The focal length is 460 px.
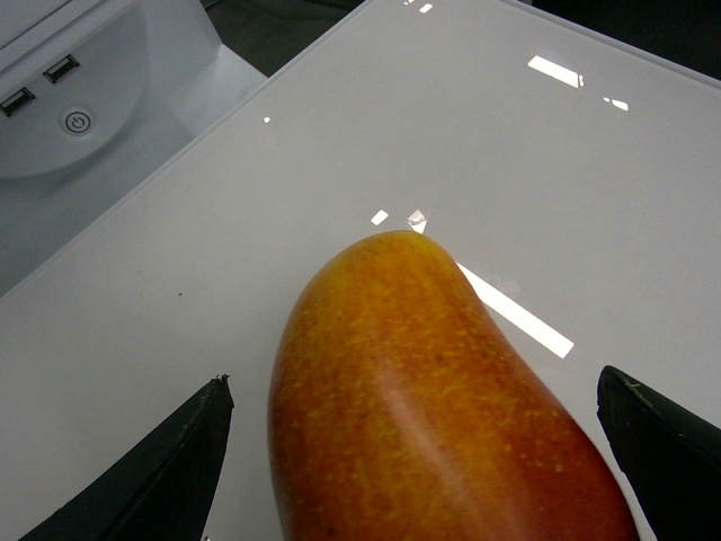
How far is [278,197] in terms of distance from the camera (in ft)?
0.56

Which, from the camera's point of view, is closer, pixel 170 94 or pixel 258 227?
pixel 258 227

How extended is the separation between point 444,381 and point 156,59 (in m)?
0.23

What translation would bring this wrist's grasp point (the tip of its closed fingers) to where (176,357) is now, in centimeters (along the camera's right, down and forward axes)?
(-7.5, 0.4, 5.3)

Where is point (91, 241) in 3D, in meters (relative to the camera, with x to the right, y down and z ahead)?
(-0.110, -0.015, 0.177)

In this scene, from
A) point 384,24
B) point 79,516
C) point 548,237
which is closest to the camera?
point 79,516

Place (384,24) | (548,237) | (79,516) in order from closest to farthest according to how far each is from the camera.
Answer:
1. (79,516)
2. (548,237)
3. (384,24)

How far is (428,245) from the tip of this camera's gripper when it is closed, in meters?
0.03

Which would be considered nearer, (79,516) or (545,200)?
(79,516)

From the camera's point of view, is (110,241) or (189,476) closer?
(189,476)

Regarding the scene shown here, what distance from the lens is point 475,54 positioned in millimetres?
187

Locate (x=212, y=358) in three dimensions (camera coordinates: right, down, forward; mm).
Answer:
(-52, 27, 150)

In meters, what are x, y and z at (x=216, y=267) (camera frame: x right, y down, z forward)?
(-0.055, -0.004, 0.163)

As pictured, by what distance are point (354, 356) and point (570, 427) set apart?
43 mm

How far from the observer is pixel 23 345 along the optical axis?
162 millimetres

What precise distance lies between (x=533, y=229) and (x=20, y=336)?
0.624ft

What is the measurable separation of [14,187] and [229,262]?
0.13 meters

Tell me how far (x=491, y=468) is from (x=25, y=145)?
235mm

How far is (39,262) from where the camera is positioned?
0.18 m

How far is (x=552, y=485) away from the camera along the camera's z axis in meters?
0.07

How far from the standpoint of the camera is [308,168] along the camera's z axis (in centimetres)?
17.6

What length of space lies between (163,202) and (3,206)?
98 millimetres

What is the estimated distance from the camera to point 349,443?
0.07 metres

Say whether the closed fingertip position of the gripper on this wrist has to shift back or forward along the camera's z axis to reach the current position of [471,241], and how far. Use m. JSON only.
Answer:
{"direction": "forward", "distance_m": 0.052}

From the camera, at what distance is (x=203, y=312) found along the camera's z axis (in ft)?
0.54

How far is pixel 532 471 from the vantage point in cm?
7.2

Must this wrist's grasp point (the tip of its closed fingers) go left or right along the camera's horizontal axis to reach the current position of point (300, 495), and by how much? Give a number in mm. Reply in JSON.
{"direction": "left", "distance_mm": 21}
